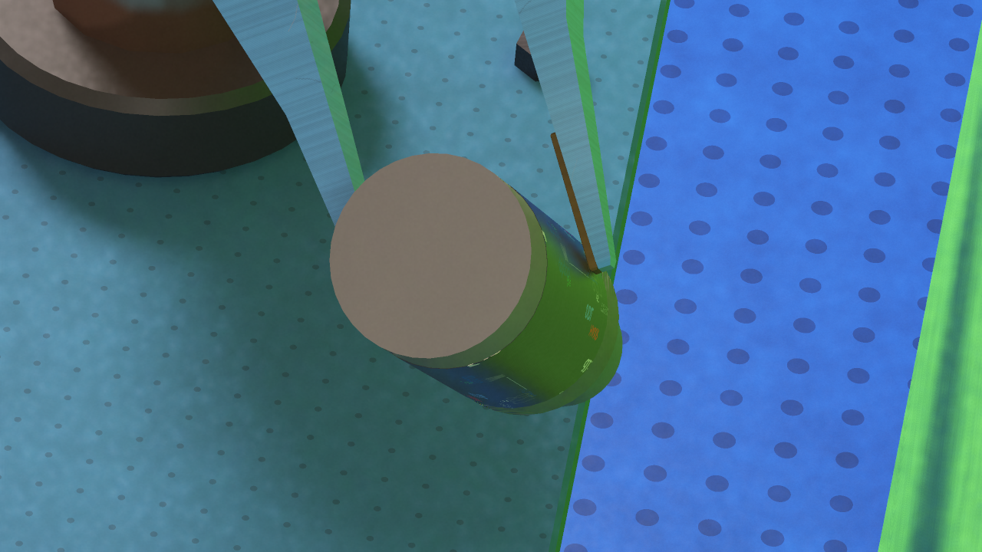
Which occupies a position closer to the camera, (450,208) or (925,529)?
(450,208)

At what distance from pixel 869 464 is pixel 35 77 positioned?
0.959 meters

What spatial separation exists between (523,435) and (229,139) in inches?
6.10

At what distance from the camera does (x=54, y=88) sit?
141.9cm

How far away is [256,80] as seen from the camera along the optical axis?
4.676ft

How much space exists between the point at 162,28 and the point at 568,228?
15.2 centimetres

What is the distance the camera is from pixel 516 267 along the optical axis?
2.997ft

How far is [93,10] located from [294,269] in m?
0.112

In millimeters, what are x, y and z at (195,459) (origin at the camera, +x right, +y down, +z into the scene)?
(-94, 58, 1342)

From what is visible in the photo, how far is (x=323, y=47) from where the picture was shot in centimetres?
100.5

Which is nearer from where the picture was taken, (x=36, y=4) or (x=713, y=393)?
(x=36, y=4)

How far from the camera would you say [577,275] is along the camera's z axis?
0.958 m

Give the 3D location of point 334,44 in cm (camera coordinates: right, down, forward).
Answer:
(-5.3, -7.9, 144.8)

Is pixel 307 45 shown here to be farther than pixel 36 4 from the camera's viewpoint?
No

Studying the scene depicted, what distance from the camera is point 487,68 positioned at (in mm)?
1493

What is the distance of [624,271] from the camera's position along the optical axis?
2395mm

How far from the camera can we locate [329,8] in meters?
1.456
